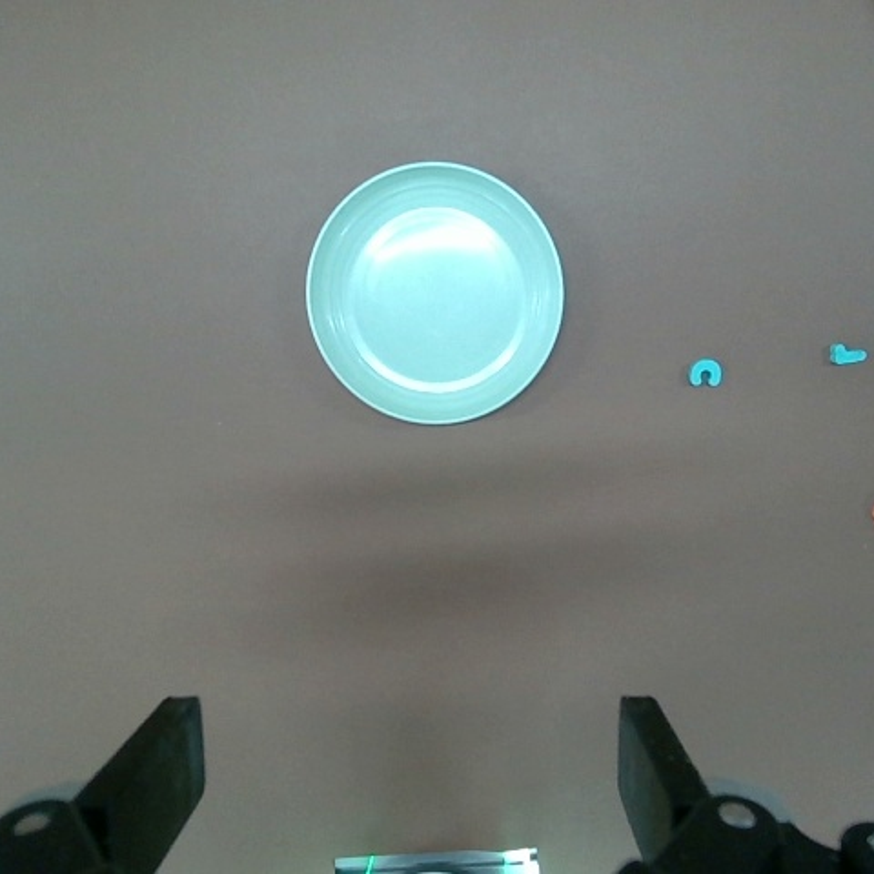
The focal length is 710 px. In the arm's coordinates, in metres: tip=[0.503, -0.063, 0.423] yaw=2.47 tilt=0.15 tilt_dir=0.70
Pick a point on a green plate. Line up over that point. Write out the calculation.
Green plate: at (434, 292)
Going straight down, the gripper lands at: (458, 404)
Offset right in the picture ≈ -0.018 m
Offset up in the picture ≈ 0.088 m
Picture right, in the arm's axes = (cos(yaw), sin(yaw)) = (cos(2.47), sin(2.47)) = (-0.783, 0.622)
Picture up, in the arm's axes = (-sin(yaw), cos(yaw)) = (-0.622, -0.783)
Move = offset right * picture right + offset up * picture up = -0.018 * (-0.783, 0.622) + 0.088 * (-0.622, -0.783) = (-0.041, -0.080) m
New position = tip + move = (0.503, -0.063) + (-0.041, -0.080) = (0.462, -0.143) m
Distance to move = sqrt((-0.041)^2 + (-0.080)^2) = 0.090 m
Already lined up (within 0.02 m)? 0.090 >= 0.02, so no
